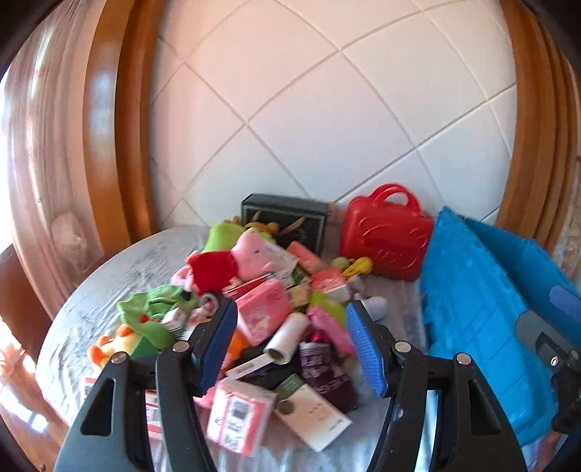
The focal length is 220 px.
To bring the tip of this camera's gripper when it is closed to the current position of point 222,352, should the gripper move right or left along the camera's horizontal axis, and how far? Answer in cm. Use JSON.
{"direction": "left", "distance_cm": 3.0}

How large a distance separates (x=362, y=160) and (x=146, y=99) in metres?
0.862

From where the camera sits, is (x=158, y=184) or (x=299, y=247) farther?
(x=158, y=184)

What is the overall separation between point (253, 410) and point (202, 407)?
4.21 inches

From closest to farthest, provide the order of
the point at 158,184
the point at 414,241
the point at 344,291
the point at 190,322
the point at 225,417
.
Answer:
the point at 225,417
the point at 190,322
the point at 344,291
the point at 414,241
the point at 158,184

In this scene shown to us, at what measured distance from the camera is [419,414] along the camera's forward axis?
4.1cm

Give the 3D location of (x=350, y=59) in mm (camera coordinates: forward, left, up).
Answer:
(496, -185, 577)

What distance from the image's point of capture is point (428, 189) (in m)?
0.649

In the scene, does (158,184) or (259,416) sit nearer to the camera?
(259,416)

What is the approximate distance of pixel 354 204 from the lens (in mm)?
603

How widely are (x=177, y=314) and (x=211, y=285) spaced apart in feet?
0.280

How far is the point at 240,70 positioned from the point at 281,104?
0.652ft

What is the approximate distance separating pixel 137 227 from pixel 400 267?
105.5 cm

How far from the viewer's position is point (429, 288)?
44.5 centimetres

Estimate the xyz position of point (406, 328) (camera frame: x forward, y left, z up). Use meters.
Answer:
(0.468, -0.283, -0.203)

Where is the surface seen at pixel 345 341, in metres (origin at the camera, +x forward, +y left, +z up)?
(0.378, -0.100, -0.177)

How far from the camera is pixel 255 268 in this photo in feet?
1.438

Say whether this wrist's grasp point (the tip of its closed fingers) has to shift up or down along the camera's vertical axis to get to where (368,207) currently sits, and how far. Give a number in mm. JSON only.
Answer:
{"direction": "up", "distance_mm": 138}

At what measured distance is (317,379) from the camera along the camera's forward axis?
297 millimetres

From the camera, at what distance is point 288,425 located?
0.255m

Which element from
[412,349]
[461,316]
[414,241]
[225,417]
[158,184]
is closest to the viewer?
[412,349]

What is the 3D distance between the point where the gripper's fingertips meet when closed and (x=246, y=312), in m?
0.244

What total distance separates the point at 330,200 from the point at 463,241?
47.6cm

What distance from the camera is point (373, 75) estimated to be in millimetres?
510

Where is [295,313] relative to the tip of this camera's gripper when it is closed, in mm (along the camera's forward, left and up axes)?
(260, -8, -88)

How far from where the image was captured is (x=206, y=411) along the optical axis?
10.06 inches

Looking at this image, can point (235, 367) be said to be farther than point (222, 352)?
Yes
